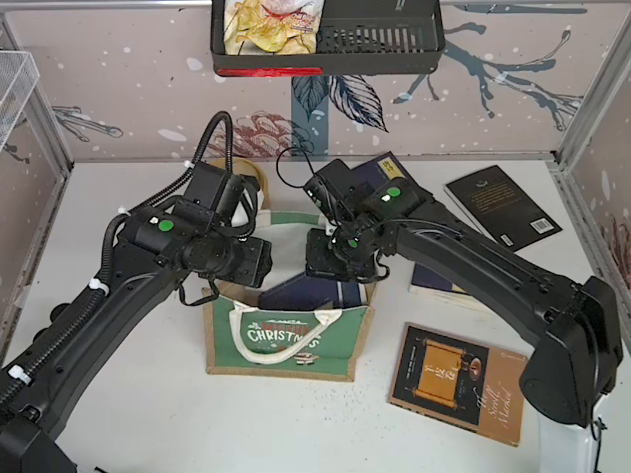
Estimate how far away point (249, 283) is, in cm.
69.6
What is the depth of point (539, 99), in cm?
116.0
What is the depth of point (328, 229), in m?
0.73
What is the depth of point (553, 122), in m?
1.21
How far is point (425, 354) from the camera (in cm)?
90.8
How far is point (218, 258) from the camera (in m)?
0.65
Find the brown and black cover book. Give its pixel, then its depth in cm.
(455, 380), 87.8 cm
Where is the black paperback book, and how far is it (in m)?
(490, 190), 1.150 m
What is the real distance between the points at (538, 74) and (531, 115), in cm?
11.8
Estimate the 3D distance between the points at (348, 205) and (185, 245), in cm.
22.2
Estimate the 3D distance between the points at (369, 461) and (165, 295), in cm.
49.0
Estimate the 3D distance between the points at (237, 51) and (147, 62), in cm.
28.0
